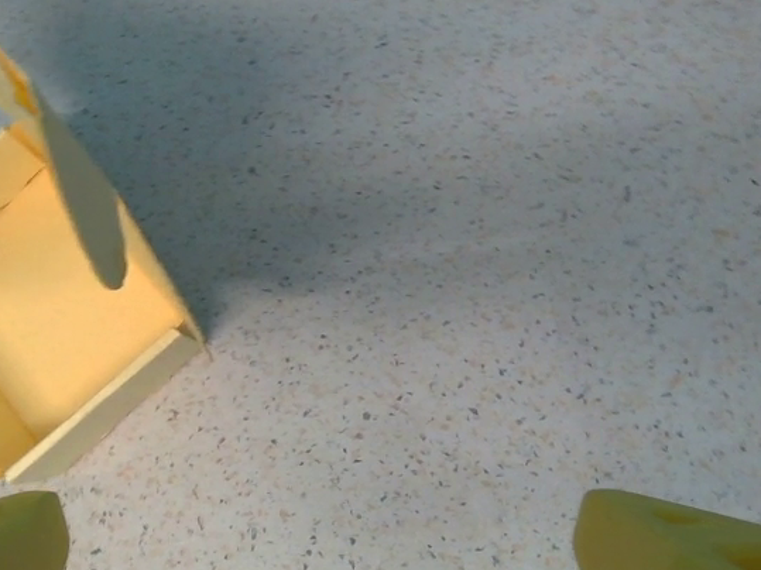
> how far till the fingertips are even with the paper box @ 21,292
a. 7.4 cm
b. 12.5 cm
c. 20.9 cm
c.
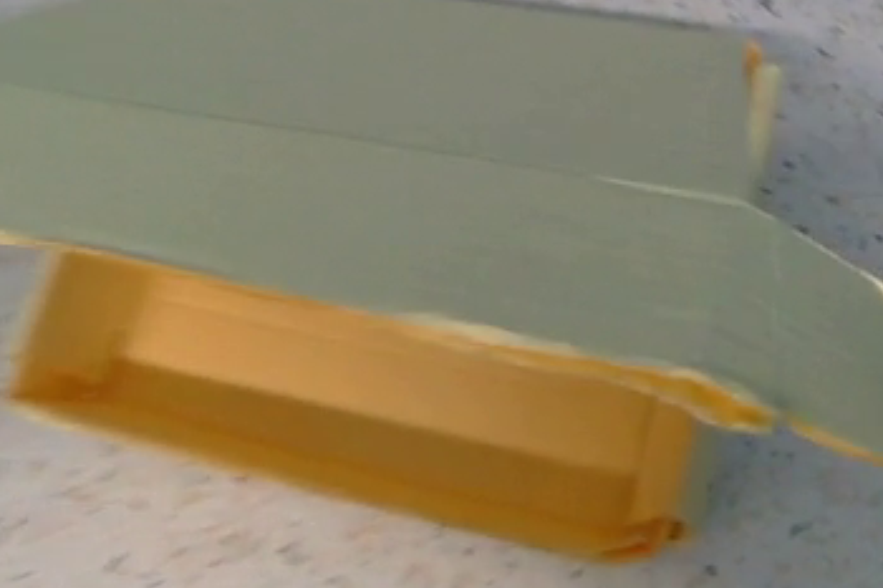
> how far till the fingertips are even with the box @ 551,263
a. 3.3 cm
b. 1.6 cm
a.
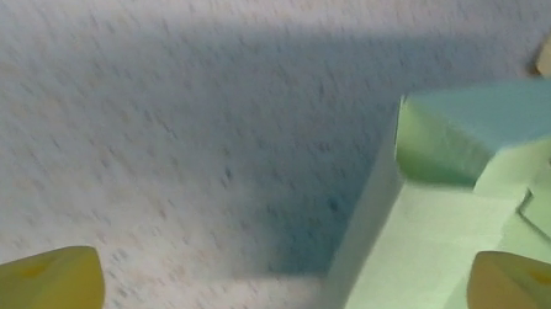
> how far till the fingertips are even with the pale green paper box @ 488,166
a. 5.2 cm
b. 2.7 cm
a.
